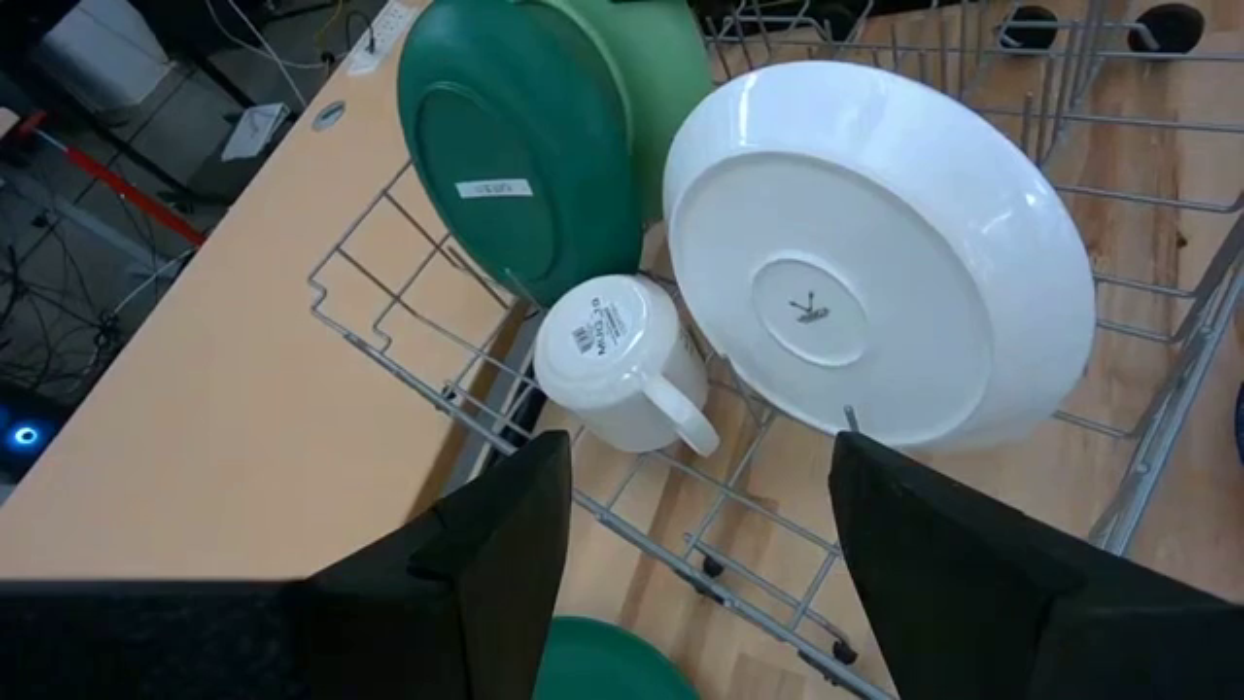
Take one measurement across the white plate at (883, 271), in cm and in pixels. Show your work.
True span ≈ 19.5 cm
Opposite edges: (671, 254), (1085, 254)
Span in the image = 1085 − 671 = 414 px
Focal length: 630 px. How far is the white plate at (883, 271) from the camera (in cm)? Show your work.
Distance from the camera = focal length × true span / span in the image = 630 × 19.5 / 414 = 29.7 cm
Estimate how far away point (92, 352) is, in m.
2.684
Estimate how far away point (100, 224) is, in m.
2.498
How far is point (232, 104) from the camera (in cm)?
302.2
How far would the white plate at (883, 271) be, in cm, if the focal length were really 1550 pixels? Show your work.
Distance from the camera = focal length × true span / span in the image = 1550 × 19.5 / 414 = 73.0 cm
